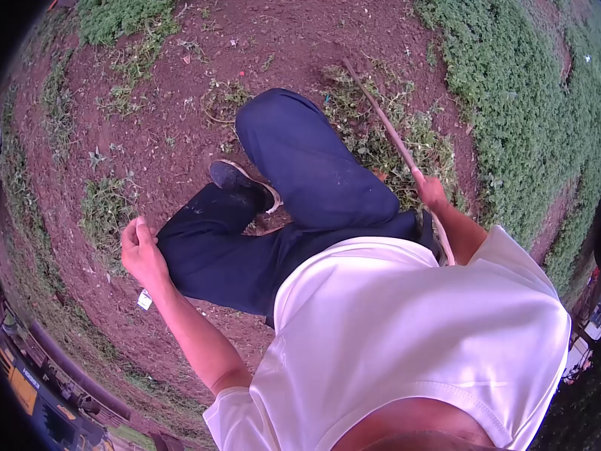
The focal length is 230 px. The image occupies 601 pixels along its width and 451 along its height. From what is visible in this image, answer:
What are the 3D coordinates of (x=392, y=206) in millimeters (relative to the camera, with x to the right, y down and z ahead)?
(172, -36, 409)

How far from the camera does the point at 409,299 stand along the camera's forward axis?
0.205 m

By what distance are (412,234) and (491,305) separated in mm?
304

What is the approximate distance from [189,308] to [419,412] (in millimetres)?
362

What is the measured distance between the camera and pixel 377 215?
39.0 cm

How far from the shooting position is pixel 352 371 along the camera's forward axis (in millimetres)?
168

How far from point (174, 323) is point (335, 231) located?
1.086 ft

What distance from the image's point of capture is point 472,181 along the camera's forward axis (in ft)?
2.760

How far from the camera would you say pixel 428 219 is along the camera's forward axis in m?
0.428

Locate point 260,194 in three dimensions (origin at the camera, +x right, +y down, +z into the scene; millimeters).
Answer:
(-124, -93, 698)

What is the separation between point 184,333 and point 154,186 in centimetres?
65.8

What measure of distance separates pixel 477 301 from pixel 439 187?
45.8cm

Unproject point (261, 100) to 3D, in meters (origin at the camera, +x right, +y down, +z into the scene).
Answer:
(-0.064, -0.190, 0.314)

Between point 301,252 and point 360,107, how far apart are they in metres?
0.511

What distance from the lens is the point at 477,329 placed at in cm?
12.9

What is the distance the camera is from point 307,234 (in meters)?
0.449

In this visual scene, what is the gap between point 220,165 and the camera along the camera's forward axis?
70.2 centimetres

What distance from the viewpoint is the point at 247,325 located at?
111.1 centimetres
